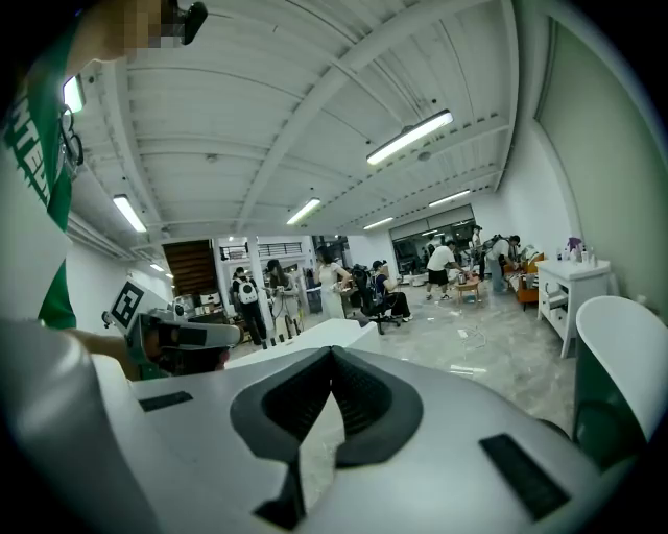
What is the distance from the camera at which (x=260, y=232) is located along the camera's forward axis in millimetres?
3984

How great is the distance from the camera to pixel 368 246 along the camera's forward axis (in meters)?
4.930

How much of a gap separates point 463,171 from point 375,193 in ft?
7.504

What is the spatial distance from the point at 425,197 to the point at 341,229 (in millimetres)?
2693

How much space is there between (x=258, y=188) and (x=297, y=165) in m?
0.711

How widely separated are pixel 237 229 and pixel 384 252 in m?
4.185

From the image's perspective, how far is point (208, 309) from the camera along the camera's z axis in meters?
3.318

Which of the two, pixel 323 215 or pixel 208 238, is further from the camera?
pixel 323 215

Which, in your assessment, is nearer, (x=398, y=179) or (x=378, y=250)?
(x=398, y=179)

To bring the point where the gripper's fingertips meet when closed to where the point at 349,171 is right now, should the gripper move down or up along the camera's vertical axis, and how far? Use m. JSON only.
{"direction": "up", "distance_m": 1.813}

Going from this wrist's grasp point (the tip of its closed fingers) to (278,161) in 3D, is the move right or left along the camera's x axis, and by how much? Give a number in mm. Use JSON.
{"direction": "left", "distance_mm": 677}

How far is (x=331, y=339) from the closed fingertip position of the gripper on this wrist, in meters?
1.496

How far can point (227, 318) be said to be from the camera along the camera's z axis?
11.262 feet

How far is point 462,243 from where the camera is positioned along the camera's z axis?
402.3 centimetres

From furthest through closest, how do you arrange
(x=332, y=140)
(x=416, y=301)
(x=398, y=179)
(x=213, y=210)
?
(x=416, y=301) → (x=398, y=179) → (x=213, y=210) → (x=332, y=140)

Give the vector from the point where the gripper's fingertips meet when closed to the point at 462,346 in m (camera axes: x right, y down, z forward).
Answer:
(1.533, 0.864, 1.358)

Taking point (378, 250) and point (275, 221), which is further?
point (378, 250)

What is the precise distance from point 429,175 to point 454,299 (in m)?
2.887

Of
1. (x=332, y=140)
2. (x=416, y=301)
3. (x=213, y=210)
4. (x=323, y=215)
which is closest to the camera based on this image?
(x=332, y=140)

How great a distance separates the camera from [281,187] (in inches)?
103.43

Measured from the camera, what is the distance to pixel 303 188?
285.0 cm

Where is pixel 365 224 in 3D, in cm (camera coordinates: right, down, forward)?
(99.7, -142.1, 485.1)

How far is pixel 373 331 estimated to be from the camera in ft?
4.982

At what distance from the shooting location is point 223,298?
3894 millimetres

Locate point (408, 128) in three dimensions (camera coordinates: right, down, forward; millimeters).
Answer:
(838, -1592, 1338)

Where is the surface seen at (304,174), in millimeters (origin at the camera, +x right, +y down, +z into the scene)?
(-507, -1608, 2420)

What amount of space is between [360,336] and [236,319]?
11.166 feet
